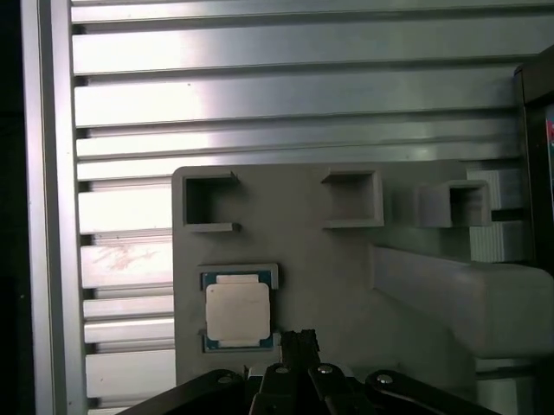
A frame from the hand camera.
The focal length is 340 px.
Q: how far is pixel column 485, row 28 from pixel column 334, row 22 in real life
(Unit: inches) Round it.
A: Approximately 5 inches
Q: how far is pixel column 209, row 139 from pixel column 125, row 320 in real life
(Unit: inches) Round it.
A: Approximately 6 inches
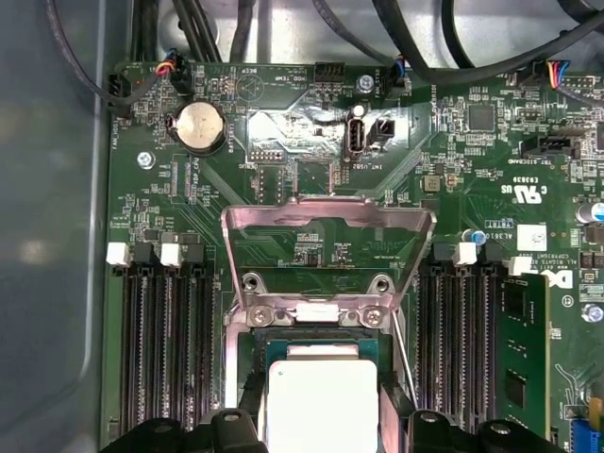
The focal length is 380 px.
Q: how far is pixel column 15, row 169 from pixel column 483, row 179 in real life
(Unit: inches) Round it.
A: Approximately 7 inches
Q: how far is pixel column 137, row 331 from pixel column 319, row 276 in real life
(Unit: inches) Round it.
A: Approximately 3 inches
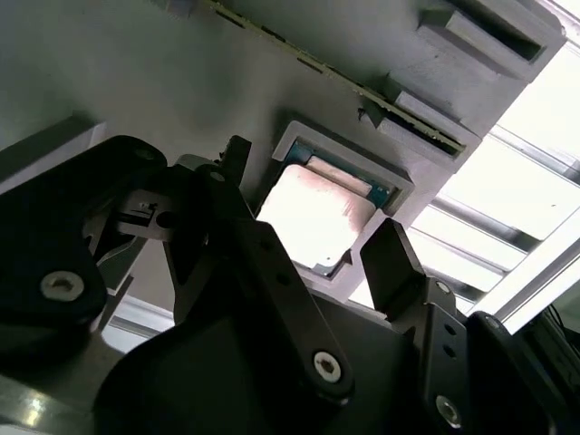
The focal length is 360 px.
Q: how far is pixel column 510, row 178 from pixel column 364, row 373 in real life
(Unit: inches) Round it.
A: Approximately 5 inches
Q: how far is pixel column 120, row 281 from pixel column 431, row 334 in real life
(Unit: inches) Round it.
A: Approximately 5 inches
